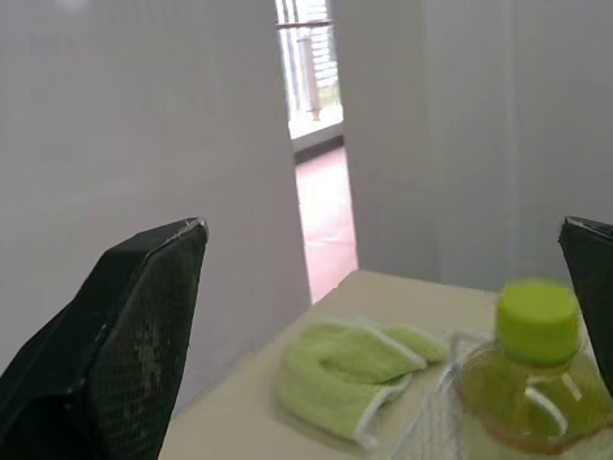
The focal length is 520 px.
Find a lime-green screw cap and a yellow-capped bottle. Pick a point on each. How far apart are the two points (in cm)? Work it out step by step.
Lime-green screw cap: at (536, 308), depth ≈ 17.6 cm
Yellow-capped bottle: at (541, 424), depth ≈ 18.0 cm
Difference across the image ≈ 4.3 cm
Depth difference = 18.0 - 17.6 = 0.4 cm
Distance = √(difference across the image² + depth difference²) = √(4.3² + 0.4²) = 4.3 cm
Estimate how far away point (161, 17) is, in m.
0.747
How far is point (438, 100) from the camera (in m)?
0.898
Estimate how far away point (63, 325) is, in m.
0.063
